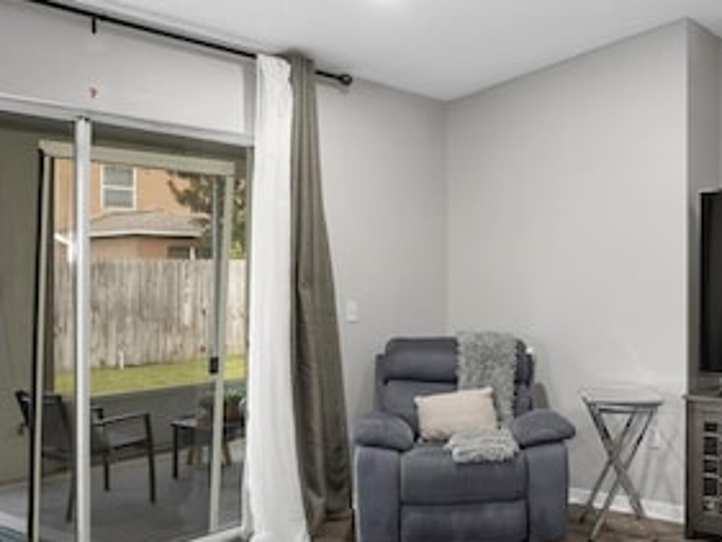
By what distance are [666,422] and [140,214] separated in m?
2.93

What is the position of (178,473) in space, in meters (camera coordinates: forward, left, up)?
(4.32, 0.90, -1.04)

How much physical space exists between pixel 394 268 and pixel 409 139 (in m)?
0.84

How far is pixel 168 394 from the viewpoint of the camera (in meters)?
4.22

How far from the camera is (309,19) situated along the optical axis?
13.1 ft

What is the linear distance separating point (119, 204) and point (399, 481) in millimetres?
1845

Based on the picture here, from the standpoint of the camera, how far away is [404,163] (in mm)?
5159

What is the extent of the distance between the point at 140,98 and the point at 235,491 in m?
2.05

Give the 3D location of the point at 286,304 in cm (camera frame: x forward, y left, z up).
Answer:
(424, 35, -17)

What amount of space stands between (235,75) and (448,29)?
44.0 inches

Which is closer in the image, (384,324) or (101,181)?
(101,181)

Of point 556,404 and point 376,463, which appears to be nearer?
point 376,463

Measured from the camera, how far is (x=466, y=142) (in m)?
5.33

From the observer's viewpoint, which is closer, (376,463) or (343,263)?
(376,463)

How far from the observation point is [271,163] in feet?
14.0

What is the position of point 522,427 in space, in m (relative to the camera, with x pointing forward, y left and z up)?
(3.99, -0.83, -0.80)

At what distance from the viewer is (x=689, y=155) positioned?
4.14m

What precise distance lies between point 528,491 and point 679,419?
1038 mm

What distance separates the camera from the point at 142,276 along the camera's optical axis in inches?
162

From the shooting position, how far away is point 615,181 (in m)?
4.47

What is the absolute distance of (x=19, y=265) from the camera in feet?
12.5
